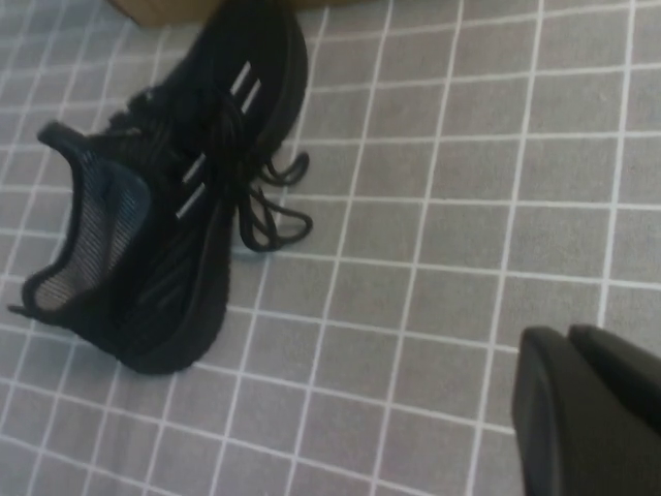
<question>How far does pixel (539, 386) lie from the point of view of this shot? Report lengths in cm. Reply in plain English.</question>
<answer>Somewhere near 9.9cm.</answer>
<question>Identify whichever of pixel (126, 171) and pixel (325, 111) lies farther from the camera. Reply in plain English.</question>
<answer>Pixel (325, 111) is the farther one.</answer>
<question>How far does the camera sit from the shoe at (175, 206)? Report lengths in cm. Reply in plain English.</question>
<answer>The camera is 36.3cm from the shoe at (175, 206).</answer>
<question>Let me know the depth of pixel (63, 290). Report lengths in cm. Reply in plain English.</question>
<answer>About 34.5cm.</answer>
<question>which is deeper pixel (151, 30) or pixel (366, 24)
Reply in plain English.</question>
<answer>The farther one is pixel (151, 30).</answer>
